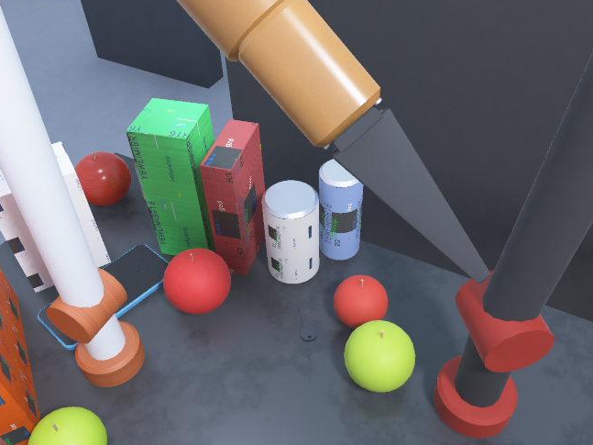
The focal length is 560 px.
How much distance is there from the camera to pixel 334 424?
22.82 inches

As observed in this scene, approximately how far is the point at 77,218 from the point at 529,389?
48.7cm

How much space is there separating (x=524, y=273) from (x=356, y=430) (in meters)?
0.26

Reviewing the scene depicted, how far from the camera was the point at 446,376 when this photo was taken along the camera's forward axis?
575mm

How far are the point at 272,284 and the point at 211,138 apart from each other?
0.648 ft

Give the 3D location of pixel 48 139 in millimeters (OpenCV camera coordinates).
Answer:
(-187, -62, 427)

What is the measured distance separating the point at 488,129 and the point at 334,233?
1.339 feet

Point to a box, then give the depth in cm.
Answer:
(236, 194), 63.3 cm

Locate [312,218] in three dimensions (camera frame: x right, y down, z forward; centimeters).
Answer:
(1.9, -0.4, 64.7)

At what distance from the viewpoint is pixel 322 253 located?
0.75 metres

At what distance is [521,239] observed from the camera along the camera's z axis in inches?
16.09

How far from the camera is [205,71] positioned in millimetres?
2792

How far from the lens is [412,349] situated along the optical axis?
0.58 m

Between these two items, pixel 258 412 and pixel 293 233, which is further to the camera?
pixel 293 233

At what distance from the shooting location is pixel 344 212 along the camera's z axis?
0.68 m

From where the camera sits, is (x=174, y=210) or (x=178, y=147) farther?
(x=174, y=210)

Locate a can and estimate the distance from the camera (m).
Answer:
[291, 230], 0.643 m

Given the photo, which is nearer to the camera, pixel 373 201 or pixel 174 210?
pixel 174 210

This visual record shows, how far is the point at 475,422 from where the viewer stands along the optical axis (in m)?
0.54
